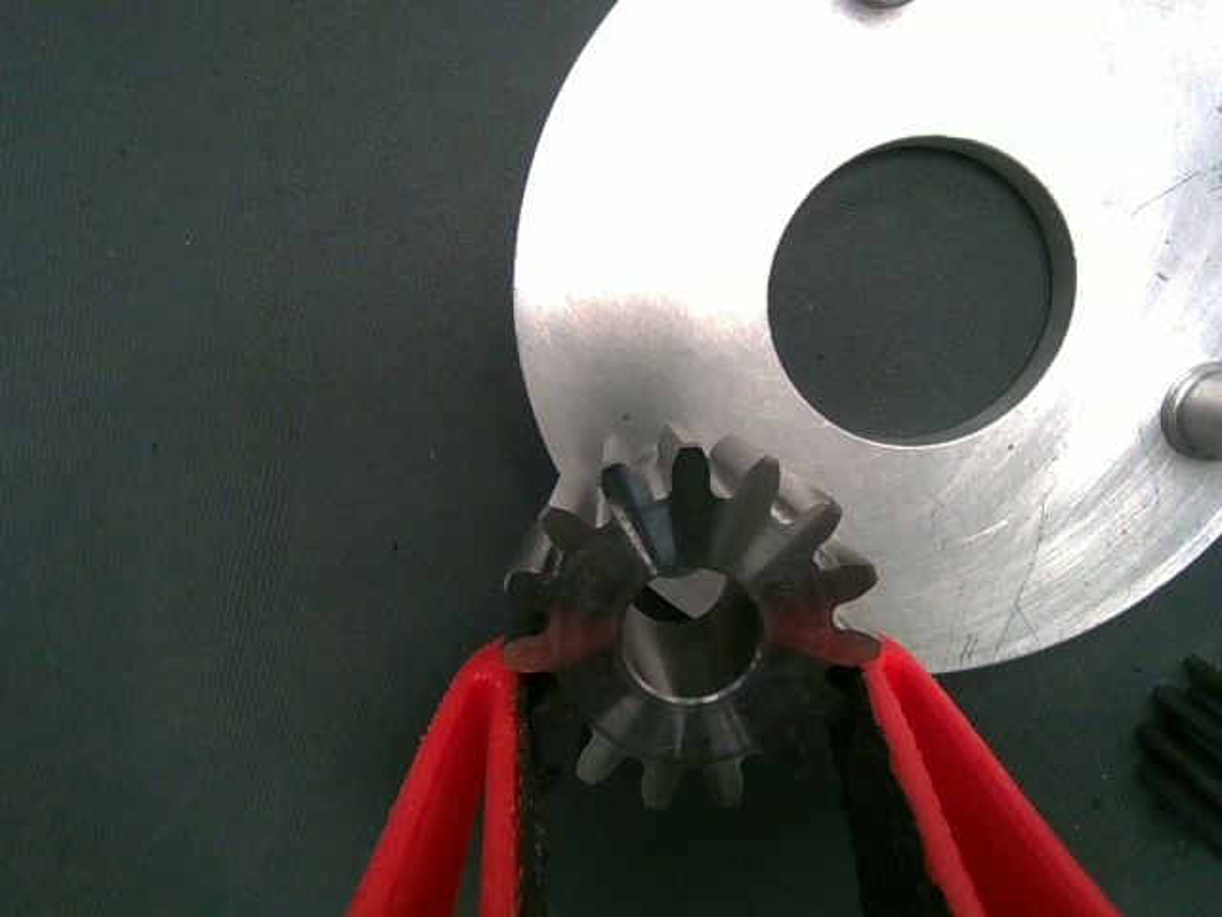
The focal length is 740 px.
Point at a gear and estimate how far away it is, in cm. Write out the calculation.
Pixel: (655, 640)
Opposite edges: (559, 486), (795, 733)
Apparent size = √((795 − 559)² + (733 − 486)²) = 342 px
True size ≈ 3.8 cm
Distance from the camera = focal length × true size ÷ apparent size = 740 × 3.8 ÷ 342 = 8.2 cm
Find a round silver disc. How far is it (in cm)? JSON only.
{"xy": [1016, 530], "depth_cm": 13.5}
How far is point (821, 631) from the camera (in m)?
0.08
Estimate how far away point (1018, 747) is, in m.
0.15
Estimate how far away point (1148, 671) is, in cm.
14.4
